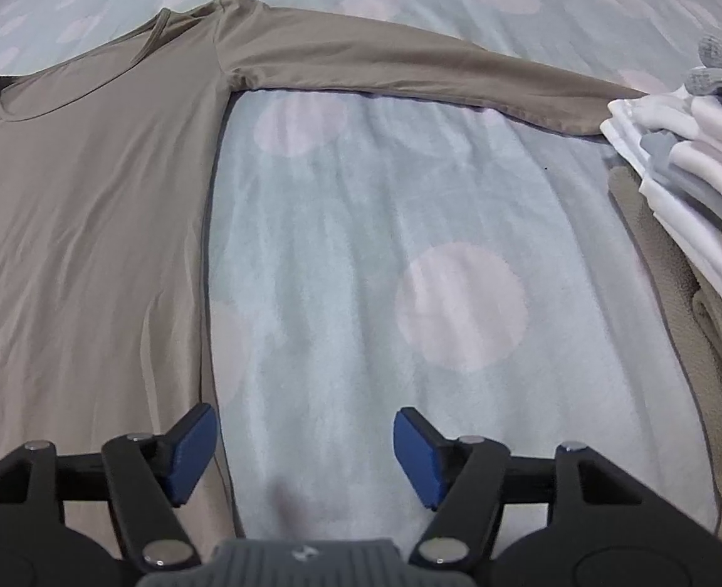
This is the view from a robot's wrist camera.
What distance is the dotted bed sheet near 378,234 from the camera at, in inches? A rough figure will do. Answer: Approximately 11 in.
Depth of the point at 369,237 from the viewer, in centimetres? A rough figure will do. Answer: It's roughly 27 cm from the lens.
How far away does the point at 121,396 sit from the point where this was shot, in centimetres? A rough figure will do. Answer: Around 23 cm.
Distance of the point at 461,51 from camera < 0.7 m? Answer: Yes
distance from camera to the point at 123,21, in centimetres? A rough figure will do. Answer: The camera is 47 cm from the point at 123,21.
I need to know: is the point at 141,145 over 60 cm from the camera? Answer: No
